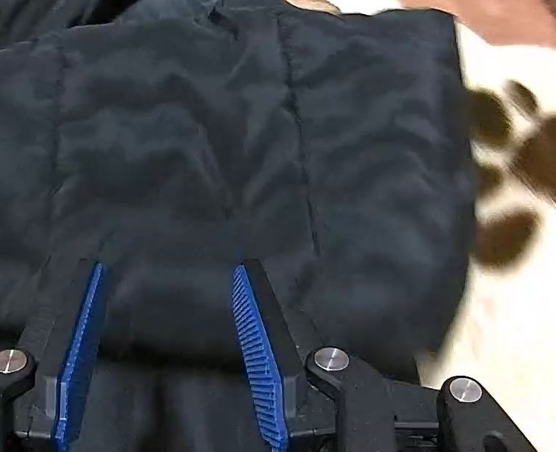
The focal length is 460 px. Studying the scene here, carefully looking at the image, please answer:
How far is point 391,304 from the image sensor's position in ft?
0.515

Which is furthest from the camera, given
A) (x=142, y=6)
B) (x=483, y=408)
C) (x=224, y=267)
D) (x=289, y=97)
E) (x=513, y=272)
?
(x=142, y=6)

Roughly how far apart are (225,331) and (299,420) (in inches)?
3.39

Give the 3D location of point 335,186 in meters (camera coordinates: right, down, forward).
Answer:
(0.022, -0.014, 0.171)

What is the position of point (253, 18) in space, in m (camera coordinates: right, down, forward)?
(-0.008, -0.095, 0.195)

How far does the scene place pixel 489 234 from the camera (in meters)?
0.216

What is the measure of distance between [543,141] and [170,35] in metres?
0.214

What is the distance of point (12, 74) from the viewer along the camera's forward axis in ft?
0.581

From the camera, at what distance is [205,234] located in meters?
0.157

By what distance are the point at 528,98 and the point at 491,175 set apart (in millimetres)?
67

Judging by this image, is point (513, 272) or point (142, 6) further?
point (142, 6)

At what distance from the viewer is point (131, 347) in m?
0.157

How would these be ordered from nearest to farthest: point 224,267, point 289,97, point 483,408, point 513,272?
point 483,408 < point 224,267 < point 289,97 < point 513,272

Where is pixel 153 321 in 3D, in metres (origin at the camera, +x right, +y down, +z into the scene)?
(-0.042, 0.034, 0.151)

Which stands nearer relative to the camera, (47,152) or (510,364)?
(47,152)

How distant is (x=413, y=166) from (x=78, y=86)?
14.6 centimetres

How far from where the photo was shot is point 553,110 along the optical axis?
243 mm

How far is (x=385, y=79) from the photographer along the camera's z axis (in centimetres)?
18.9

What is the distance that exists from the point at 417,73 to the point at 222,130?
0.093m

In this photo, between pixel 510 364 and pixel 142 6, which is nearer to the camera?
pixel 510 364

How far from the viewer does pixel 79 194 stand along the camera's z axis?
158mm

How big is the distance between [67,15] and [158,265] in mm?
174

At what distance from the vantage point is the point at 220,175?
0.539 ft
